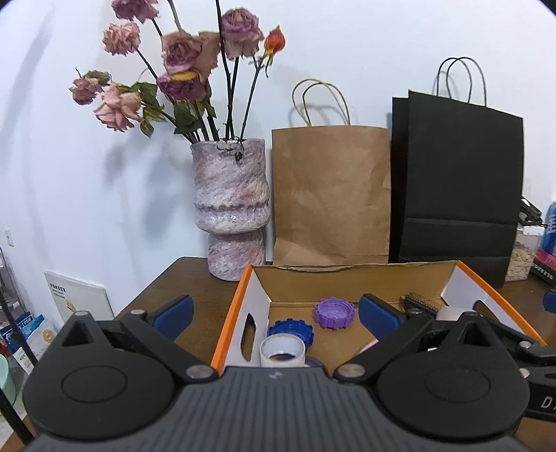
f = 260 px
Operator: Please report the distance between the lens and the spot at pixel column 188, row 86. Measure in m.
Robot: 0.280 m
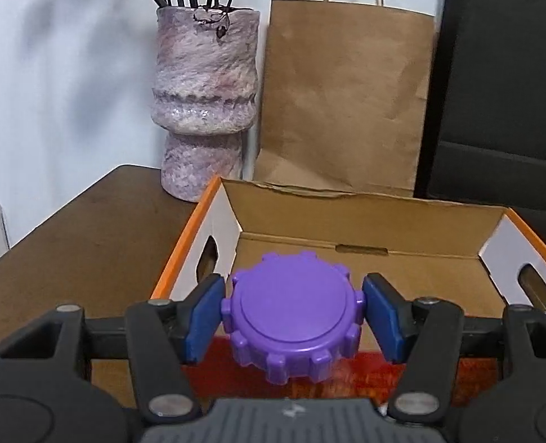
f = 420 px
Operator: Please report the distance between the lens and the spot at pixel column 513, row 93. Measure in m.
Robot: 0.401 m
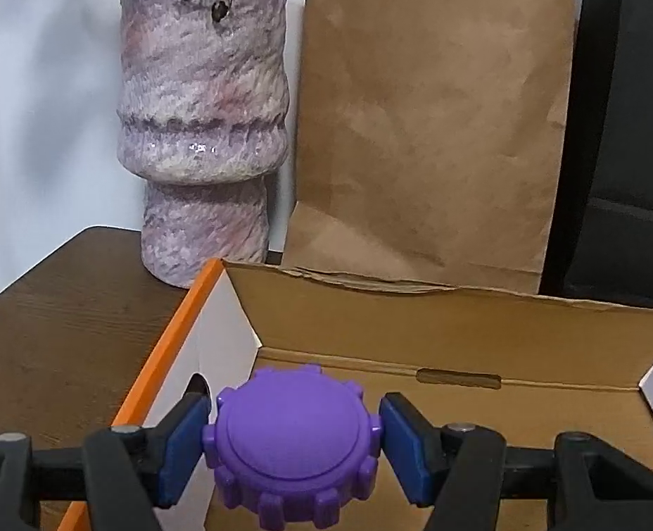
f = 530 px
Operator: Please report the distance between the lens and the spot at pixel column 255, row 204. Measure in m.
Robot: 0.417 m
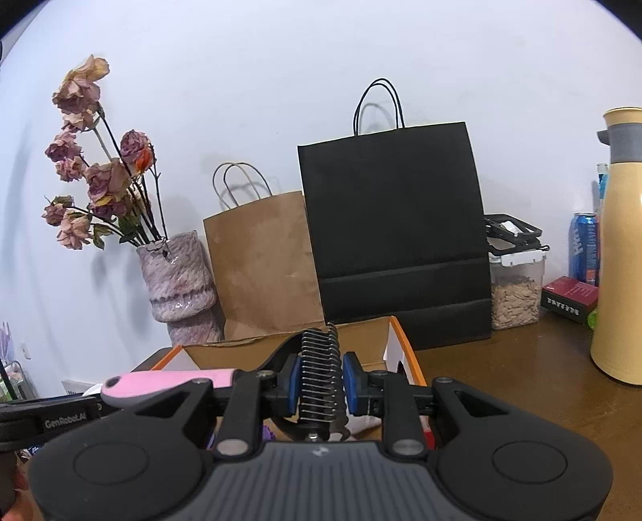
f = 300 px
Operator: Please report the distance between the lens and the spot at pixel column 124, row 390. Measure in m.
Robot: 0.141 m
